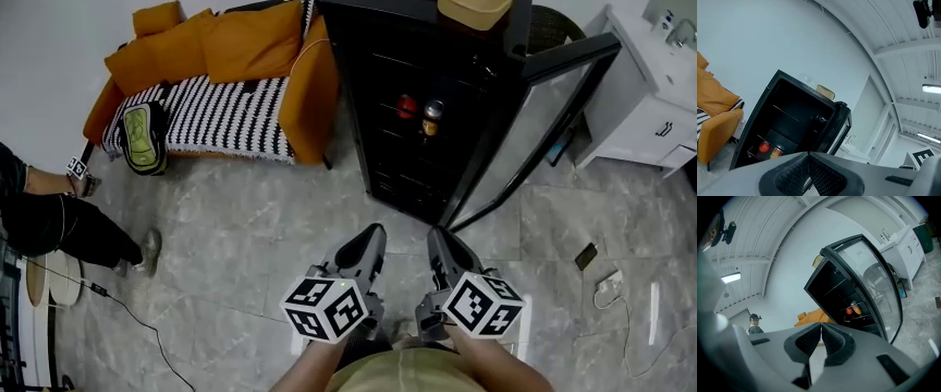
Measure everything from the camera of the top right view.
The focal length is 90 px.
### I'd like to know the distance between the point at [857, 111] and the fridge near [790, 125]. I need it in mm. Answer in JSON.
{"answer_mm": 1784}

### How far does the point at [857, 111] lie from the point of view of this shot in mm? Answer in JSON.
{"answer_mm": 1971}

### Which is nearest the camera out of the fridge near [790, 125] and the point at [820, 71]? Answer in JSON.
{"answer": "fridge near [790, 125]"}

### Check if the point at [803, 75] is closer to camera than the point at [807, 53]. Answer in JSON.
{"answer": true}

